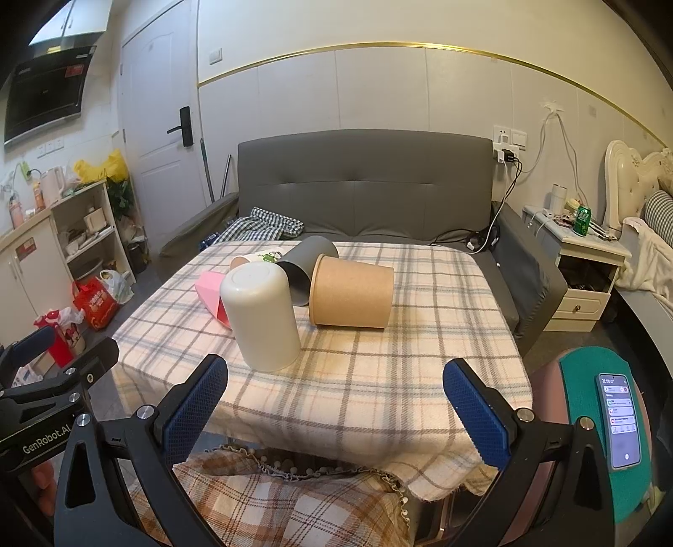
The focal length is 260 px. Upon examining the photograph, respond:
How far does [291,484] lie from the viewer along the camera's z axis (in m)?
0.22

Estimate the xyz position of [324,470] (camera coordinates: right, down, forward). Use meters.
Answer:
(-0.017, 0.273, 0.304)

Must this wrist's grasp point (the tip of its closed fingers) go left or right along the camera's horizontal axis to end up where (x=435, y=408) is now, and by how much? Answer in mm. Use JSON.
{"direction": "right", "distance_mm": 91}

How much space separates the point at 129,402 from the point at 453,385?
1.421 feet

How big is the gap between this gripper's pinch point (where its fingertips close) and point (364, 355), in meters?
0.15

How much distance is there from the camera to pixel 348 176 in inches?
39.39

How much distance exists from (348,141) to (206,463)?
1.09 m

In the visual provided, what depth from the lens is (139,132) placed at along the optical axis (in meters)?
1.20

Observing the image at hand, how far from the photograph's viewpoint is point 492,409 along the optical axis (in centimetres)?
6.6

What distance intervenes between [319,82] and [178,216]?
1246 millimetres

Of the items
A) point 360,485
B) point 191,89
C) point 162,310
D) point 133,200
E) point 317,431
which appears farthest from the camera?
point 133,200

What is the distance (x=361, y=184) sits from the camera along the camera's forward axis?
99.9cm

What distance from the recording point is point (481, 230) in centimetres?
93.0

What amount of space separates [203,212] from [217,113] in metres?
0.58

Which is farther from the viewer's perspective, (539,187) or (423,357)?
(539,187)

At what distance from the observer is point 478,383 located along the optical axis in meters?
0.08

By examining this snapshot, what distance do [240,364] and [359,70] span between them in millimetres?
1180

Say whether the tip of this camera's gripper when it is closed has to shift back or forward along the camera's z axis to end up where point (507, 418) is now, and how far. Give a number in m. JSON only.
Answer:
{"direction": "back", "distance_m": 0.069}

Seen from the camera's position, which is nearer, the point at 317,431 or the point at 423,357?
the point at 317,431

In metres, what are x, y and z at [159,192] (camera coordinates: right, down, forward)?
(-1.241, -0.631, 1.429)

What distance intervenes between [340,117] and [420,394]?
1129mm

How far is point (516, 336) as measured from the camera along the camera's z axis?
61.3cm

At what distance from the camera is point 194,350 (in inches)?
11.26

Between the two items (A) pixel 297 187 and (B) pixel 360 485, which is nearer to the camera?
(B) pixel 360 485

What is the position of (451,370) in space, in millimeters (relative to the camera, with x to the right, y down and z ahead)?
(49, 37, 98)

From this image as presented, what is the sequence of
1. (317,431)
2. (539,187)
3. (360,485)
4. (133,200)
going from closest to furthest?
1. (317,431)
2. (360,485)
3. (539,187)
4. (133,200)

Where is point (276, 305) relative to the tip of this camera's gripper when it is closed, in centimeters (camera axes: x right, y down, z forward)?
(-5.6, -1.6, 10.1)
